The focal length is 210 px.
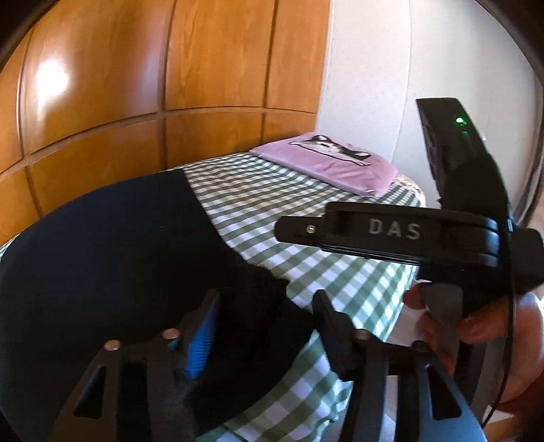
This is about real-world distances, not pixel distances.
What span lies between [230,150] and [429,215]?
0.715 m

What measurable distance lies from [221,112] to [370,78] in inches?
28.09

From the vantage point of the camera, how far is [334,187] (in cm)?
49.7

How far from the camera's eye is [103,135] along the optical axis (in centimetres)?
34.8

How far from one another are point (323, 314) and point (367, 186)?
441mm

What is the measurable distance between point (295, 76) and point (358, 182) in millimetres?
602

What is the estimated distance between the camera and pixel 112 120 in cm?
34.7

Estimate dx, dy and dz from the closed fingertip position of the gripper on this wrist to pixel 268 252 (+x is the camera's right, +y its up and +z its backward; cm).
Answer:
(0.1, 1.2, -12.6)

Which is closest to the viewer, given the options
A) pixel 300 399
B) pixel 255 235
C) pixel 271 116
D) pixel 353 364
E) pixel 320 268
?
pixel 353 364

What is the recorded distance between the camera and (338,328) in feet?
0.267

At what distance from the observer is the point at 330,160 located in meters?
0.518

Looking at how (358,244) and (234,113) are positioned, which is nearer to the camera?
(358,244)

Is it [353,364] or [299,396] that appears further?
[299,396]

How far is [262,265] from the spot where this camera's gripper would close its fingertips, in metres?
0.106

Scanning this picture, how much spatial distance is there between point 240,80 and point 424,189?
35.72 inches

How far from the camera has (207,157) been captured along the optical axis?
2.086ft

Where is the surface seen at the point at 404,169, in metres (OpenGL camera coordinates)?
(0.638, 0.303, -0.797)

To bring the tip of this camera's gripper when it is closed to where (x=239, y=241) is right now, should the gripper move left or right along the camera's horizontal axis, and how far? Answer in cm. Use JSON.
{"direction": "left", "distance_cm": 3.7}

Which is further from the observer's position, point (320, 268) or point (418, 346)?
point (320, 268)

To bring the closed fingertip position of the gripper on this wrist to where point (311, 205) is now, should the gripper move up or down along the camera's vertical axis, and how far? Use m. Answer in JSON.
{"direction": "up", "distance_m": 0.089}

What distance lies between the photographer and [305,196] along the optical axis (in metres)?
0.428

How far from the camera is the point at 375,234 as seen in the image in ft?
0.265

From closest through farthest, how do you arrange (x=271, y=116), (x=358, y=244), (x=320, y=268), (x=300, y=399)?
(x=358, y=244), (x=300, y=399), (x=320, y=268), (x=271, y=116)

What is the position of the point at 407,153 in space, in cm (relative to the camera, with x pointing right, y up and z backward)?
(63.7, 36.9, -75.7)

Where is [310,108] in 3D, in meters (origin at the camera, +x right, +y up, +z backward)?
(0.204, 0.609, -0.876)

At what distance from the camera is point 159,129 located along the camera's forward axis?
0.462 meters

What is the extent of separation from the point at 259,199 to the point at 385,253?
327 mm
